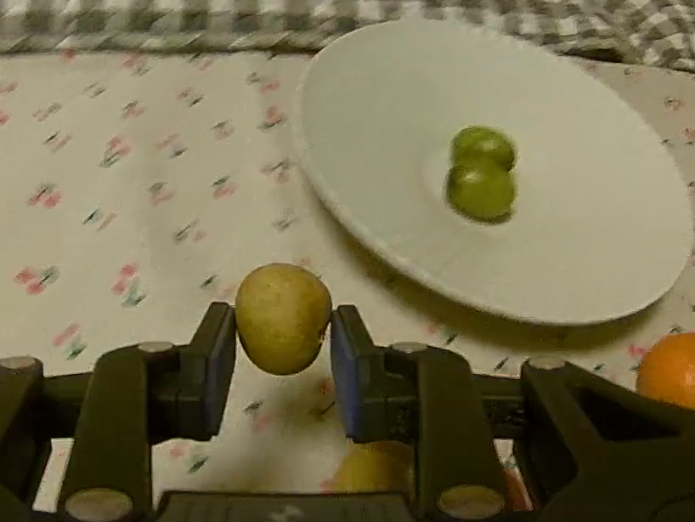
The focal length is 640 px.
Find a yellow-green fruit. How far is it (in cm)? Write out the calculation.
Position in the image: (280, 298)
Edges: (261, 369), (296, 266)
Apparent span = sqrt((296 - 261)^2 + (369 - 266)^2) = 109 px
True span ≈ 2.6 cm
Depth = focal length * true span / apparent span = 640 * 2.6 / 109 = 15.3 cm
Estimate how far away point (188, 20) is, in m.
0.355
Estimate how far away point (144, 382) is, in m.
0.093
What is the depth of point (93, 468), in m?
0.068
